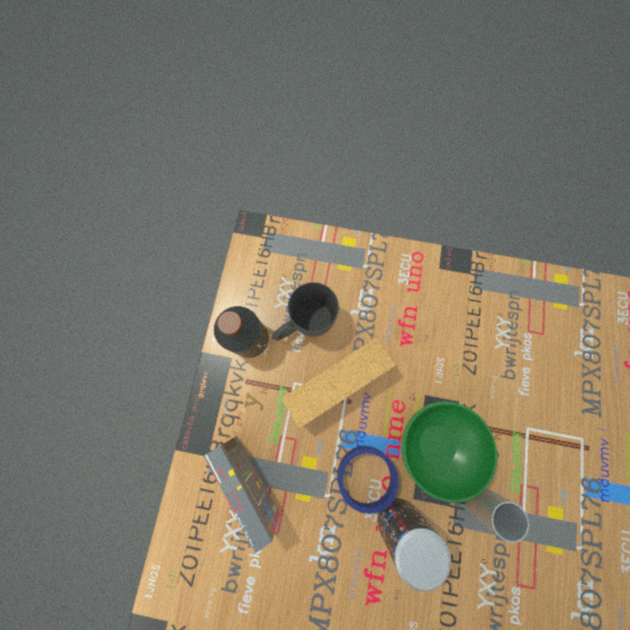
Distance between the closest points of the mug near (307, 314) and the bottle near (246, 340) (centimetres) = 1.3
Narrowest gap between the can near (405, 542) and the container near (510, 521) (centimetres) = 7.4
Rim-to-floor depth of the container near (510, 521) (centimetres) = 7.4
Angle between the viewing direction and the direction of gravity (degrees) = 13
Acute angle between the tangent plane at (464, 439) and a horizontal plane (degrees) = 32
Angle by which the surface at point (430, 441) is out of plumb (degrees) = 90
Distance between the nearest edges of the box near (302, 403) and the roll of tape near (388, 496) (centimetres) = 7.5
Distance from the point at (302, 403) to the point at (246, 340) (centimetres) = 12.2
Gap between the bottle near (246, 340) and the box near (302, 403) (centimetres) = 8.3
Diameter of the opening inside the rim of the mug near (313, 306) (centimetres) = 7.4
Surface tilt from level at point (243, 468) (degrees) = 90
